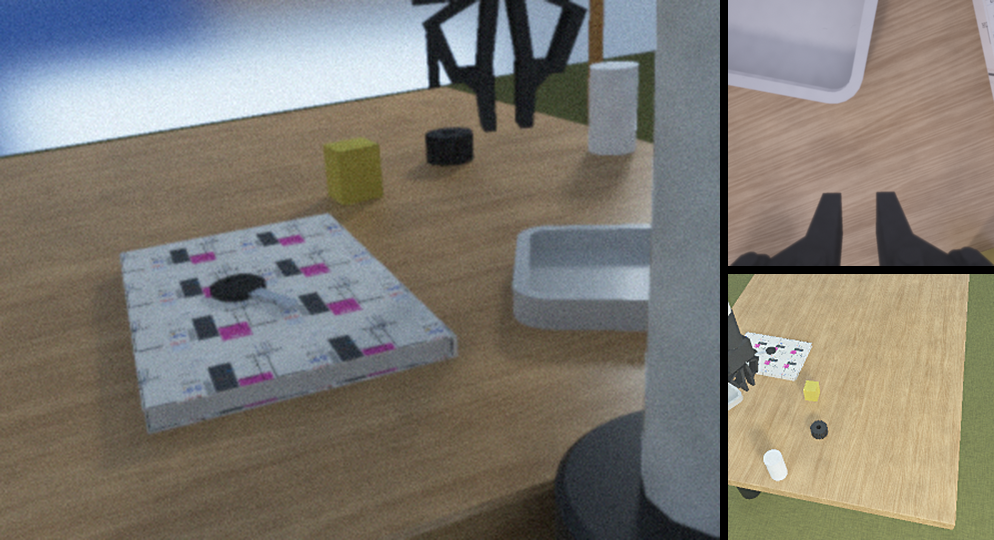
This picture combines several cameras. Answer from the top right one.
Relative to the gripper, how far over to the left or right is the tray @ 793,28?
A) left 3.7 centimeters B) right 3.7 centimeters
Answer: A) left 3.7 centimeters
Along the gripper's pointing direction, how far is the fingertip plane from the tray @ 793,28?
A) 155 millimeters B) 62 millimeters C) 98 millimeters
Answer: B) 62 millimeters
